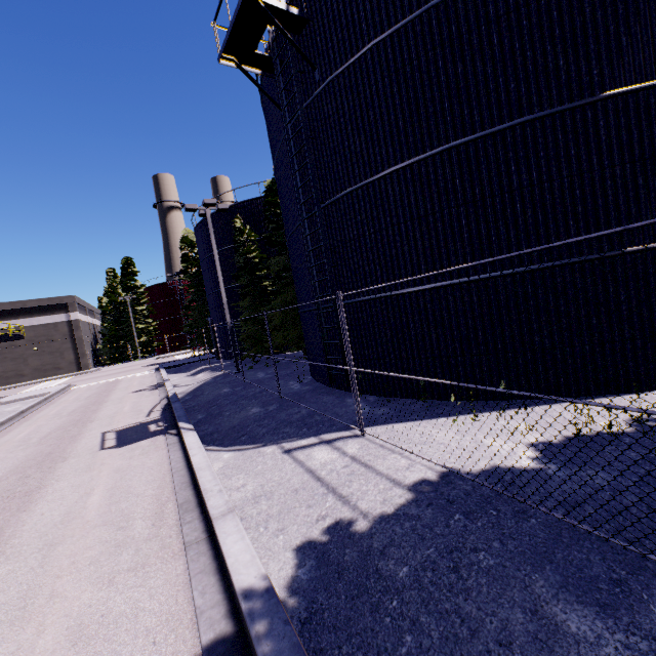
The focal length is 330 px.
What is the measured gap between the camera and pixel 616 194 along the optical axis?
6637mm

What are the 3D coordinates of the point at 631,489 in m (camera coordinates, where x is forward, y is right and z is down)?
(4.05, 3.76, 2.00)

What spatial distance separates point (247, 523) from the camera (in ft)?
17.3

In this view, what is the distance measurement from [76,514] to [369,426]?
5.96 metres

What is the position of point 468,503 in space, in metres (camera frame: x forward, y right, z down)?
(4.32, 1.86, 2.32)

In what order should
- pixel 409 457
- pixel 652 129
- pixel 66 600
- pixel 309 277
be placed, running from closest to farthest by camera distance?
pixel 66 600, pixel 409 457, pixel 652 129, pixel 309 277

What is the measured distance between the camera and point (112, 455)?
9062mm

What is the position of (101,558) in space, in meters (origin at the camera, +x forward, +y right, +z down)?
(4.71, -3.24, 3.30)

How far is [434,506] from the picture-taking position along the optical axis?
4418 millimetres

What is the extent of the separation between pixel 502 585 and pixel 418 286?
6.41 meters

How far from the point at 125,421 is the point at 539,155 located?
15483 millimetres

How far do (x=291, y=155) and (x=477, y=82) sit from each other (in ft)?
18.5

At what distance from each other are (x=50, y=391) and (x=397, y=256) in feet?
103

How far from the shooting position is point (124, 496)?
21.3ft

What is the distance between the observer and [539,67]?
6762 mm

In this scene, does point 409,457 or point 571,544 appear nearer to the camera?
point 571,544

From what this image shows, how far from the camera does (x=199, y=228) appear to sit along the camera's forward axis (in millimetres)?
28844

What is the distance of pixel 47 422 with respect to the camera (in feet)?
50.0

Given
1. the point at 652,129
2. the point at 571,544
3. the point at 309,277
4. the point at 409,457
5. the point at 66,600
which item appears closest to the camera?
the point at 571,544

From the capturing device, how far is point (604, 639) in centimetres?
252

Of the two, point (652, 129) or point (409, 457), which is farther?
point (652, 129)

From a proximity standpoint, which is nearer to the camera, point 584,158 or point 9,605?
point 9,605

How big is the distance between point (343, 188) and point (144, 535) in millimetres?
9119
